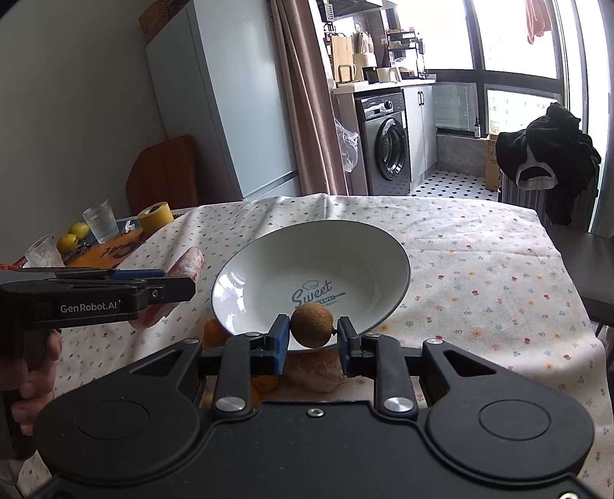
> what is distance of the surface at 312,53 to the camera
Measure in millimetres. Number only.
1070
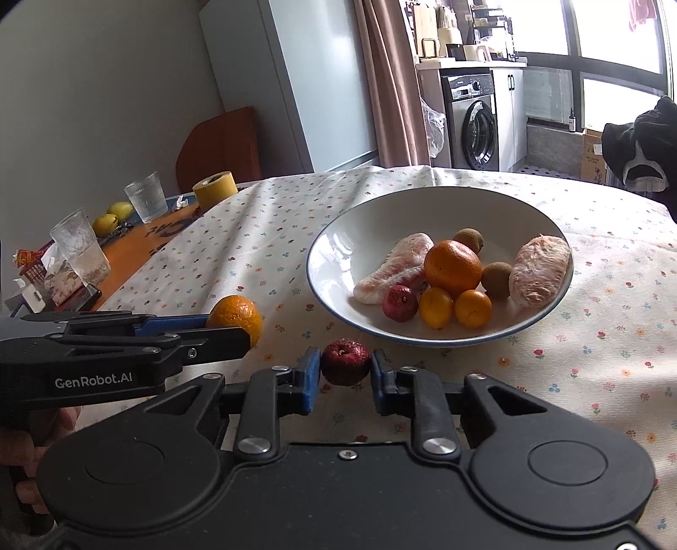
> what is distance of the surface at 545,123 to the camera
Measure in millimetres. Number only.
2058
